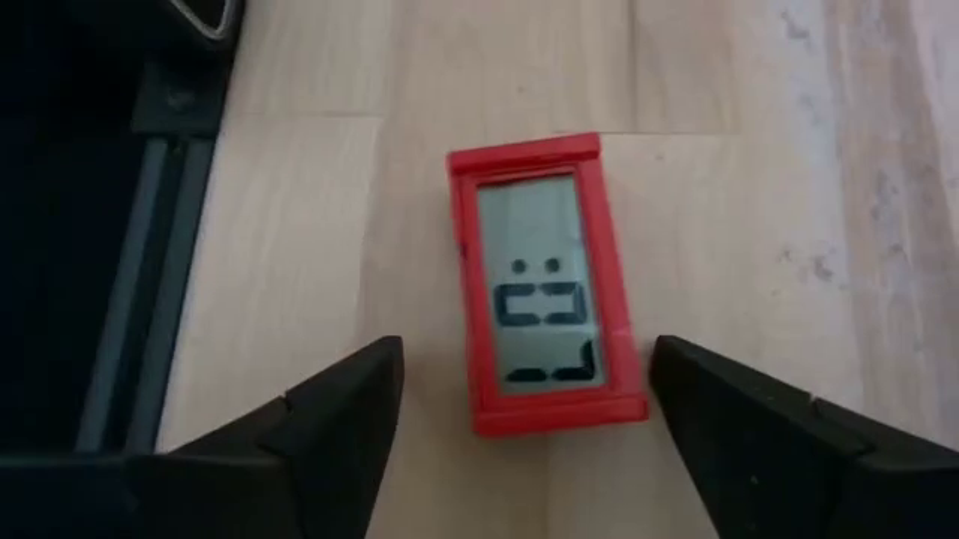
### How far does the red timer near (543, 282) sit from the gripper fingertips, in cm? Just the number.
1.7

